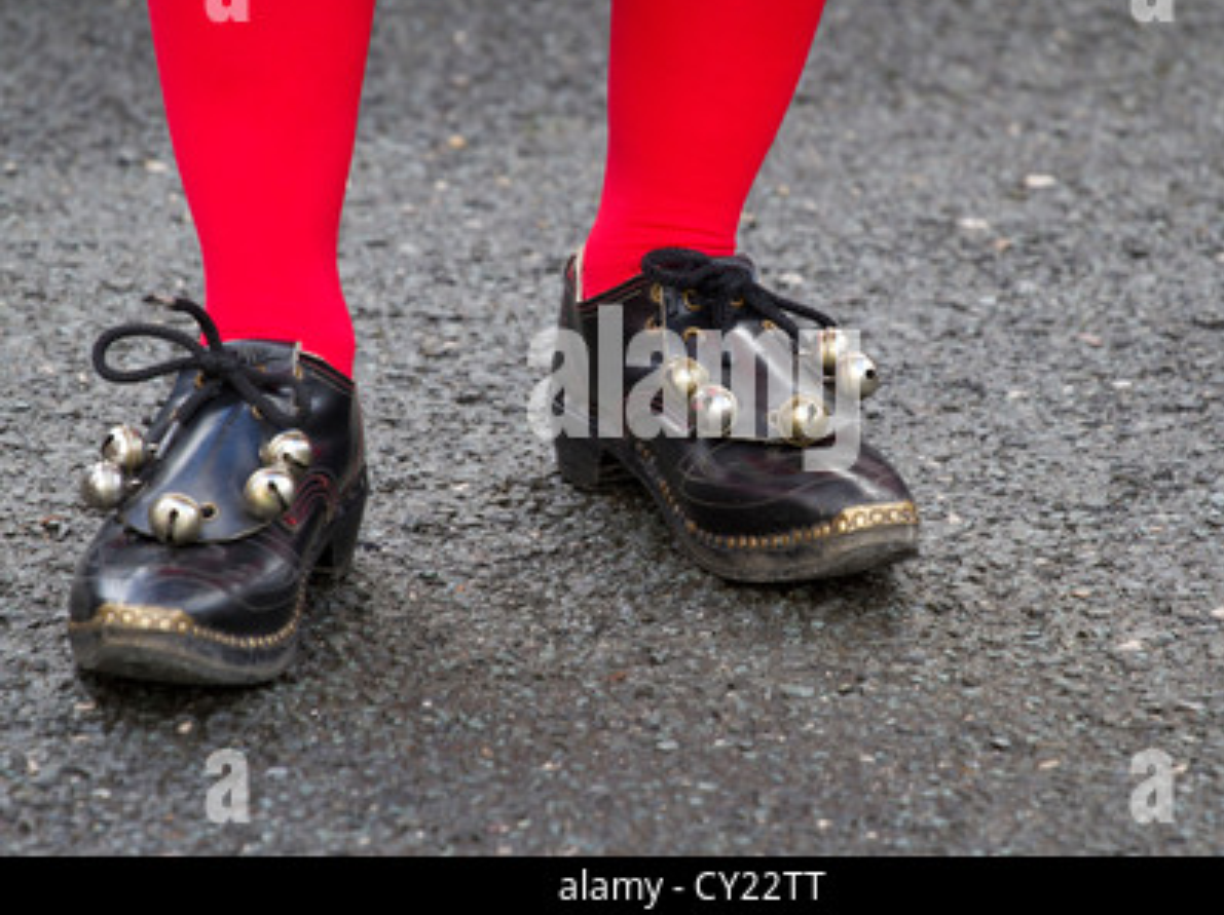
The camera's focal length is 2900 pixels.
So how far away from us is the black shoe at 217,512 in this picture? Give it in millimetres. 1273
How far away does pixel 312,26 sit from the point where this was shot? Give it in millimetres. 1284
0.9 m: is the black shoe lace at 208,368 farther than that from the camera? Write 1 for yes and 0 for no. 1
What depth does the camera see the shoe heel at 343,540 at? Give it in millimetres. 1358
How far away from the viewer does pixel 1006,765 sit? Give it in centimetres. 124.3
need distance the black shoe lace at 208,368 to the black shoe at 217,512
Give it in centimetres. 6.9
